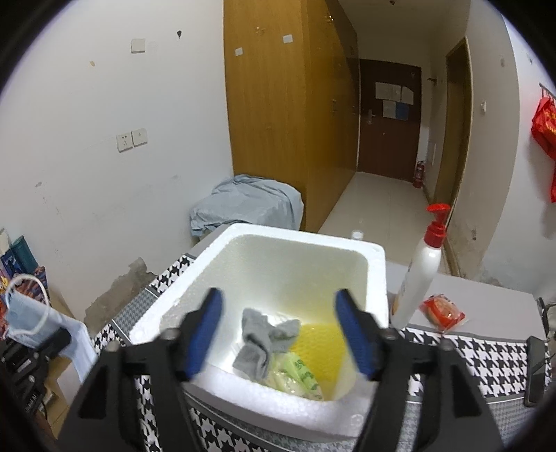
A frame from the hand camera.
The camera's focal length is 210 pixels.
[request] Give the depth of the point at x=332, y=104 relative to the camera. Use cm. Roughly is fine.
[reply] Roughly 153 cm
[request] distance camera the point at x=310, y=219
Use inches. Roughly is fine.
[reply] Roughly 64 in
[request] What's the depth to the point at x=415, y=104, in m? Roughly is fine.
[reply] Roughly 2.41 m
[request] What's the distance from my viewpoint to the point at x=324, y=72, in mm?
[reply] Roughly 1223 mm
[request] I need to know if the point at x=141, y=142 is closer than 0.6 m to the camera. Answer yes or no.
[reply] No
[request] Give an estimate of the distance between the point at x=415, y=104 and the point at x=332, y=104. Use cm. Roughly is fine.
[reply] Roughly 218 cm
